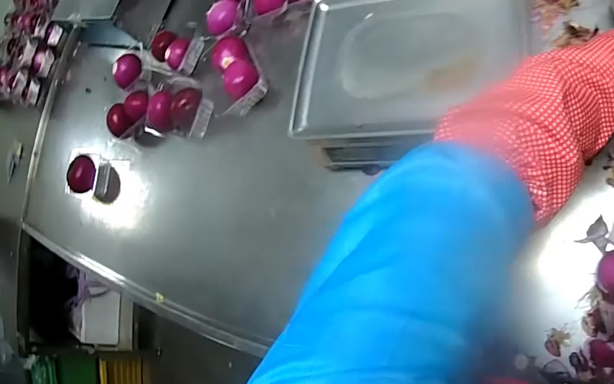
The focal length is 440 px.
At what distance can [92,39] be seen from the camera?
3.822ft

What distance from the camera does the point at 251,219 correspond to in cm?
79.9

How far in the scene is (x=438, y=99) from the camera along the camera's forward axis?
0.540 m

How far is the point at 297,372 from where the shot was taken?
0.191 m

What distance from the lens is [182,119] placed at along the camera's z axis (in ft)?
2.929

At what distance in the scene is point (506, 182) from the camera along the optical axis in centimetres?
27.6

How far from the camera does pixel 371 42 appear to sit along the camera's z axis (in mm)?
608

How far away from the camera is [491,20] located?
20.30 inches

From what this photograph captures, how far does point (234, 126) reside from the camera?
864mm
